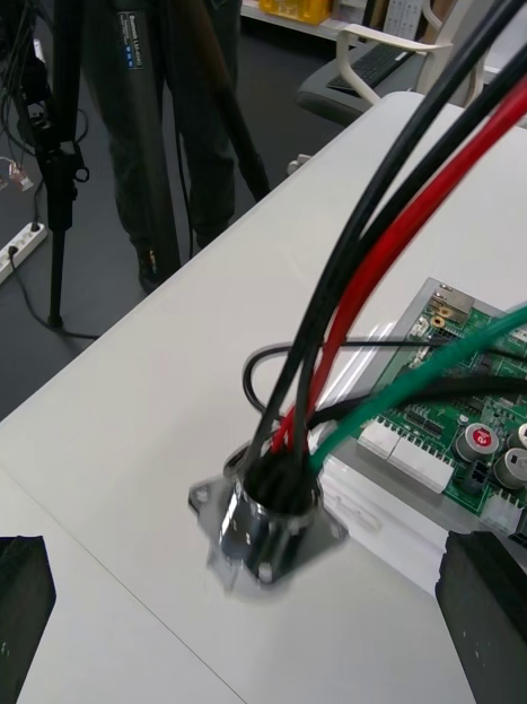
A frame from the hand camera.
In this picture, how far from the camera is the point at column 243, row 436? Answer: 41.5 cm.
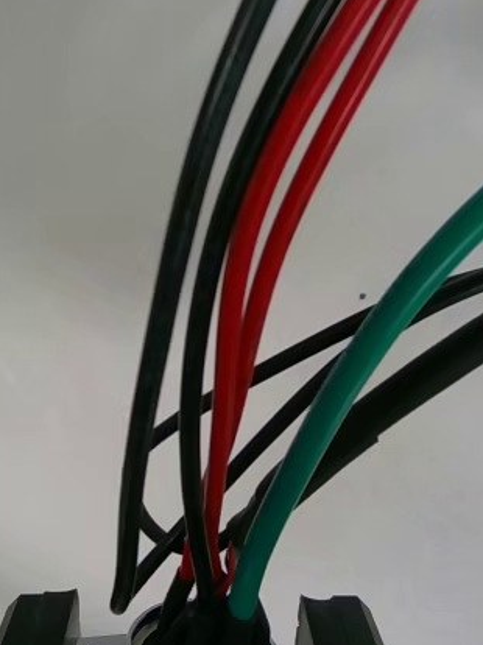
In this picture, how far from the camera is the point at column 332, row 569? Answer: 21.8 cm.
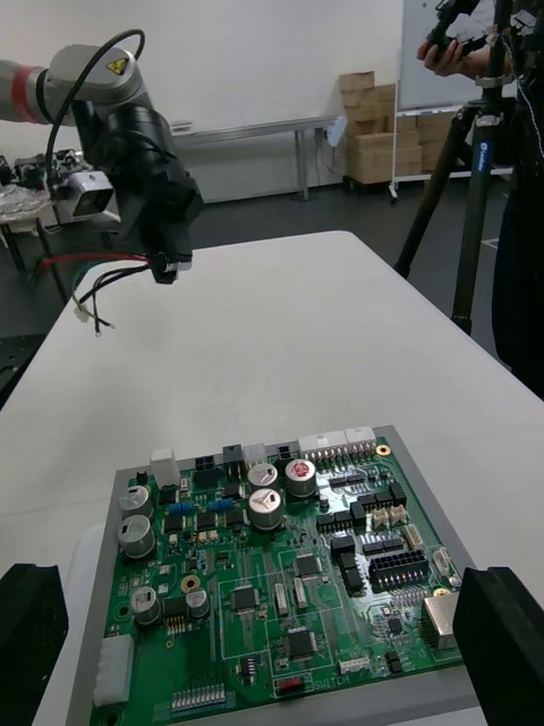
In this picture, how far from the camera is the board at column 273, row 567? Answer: 22.6 cm.
